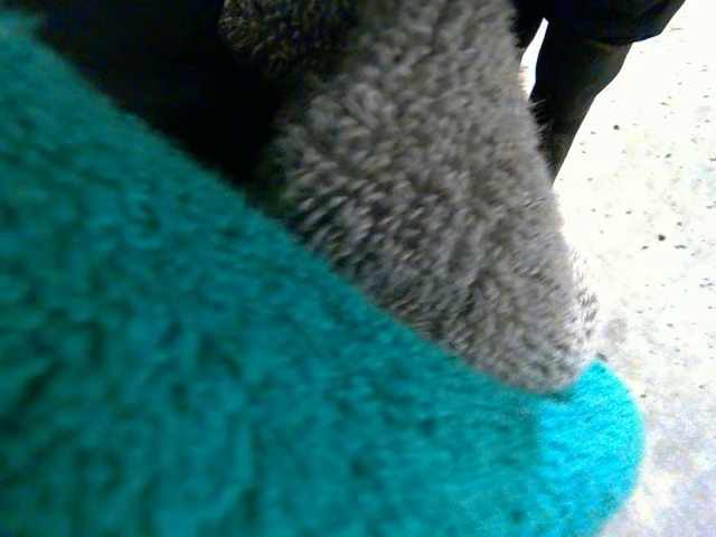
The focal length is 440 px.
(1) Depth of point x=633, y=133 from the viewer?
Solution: 48.8 cm.
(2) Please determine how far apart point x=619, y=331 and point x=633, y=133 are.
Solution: 22.2 cm.
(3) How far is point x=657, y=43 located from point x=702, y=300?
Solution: 29.5 cm.
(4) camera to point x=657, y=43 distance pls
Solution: 49.9 cm.
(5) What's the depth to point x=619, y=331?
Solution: 45.9 cm.
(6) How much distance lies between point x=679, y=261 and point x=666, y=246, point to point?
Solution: 1.9 cm.
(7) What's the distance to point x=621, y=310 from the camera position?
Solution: 46.1 cm.
